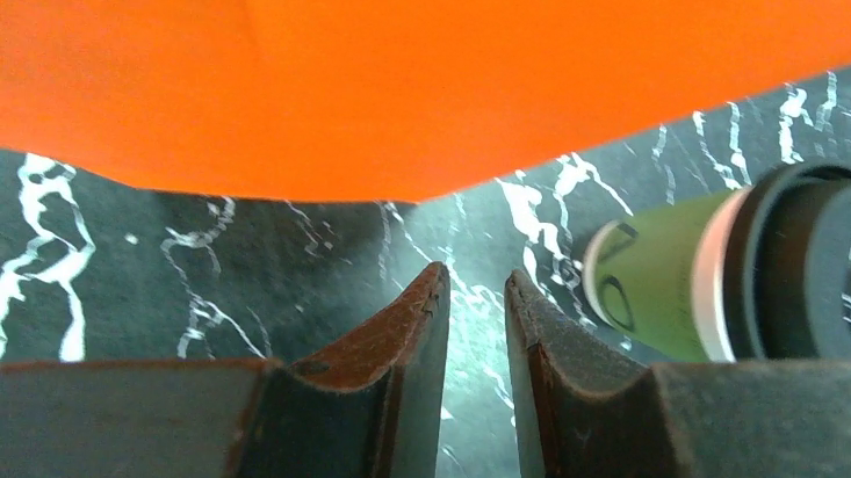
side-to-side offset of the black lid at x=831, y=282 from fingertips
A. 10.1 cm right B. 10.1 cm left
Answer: A
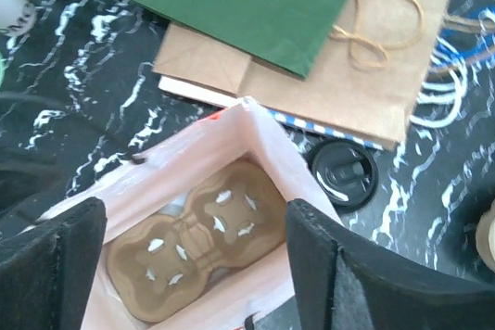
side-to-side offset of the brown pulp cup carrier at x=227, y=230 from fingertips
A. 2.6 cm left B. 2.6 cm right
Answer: B
